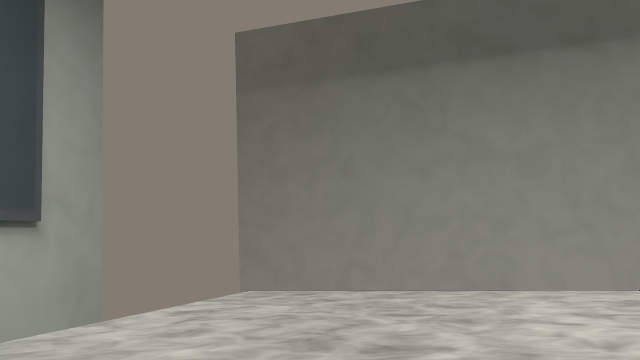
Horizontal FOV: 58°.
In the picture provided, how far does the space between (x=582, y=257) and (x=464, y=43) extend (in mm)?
2580

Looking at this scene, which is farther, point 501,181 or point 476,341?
point 501,181

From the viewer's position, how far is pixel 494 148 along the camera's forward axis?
6.15 m

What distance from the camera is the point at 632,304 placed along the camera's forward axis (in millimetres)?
777

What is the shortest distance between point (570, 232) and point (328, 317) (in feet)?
18.62

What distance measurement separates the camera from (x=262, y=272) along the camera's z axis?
696.4 cm

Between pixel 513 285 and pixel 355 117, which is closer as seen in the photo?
pixel 513 285

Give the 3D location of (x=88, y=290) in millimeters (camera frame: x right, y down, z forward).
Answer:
(-1690, 807, 4191)

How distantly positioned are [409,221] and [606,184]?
2.02 meters

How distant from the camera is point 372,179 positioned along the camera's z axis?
6.58 m

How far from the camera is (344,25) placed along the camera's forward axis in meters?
6.87

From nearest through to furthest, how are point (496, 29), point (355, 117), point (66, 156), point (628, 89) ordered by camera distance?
point (66, 156), point (628, 89), point (496, 29), point (355, 117)

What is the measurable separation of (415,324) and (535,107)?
5862mm

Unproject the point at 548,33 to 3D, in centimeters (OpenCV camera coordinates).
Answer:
(241.0, -154.5, 605.4)

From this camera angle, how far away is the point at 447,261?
20.392ft

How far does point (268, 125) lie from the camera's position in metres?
7.10

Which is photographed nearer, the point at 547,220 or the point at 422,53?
the point at 547,220

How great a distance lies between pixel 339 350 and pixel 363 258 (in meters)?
6.08

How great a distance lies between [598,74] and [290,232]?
376.3cm

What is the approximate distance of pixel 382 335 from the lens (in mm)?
599

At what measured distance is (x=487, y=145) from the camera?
20.254ft

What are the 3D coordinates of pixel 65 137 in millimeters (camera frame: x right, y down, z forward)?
(-1810, -302, 4081)

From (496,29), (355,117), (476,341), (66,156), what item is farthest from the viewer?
(355,117)
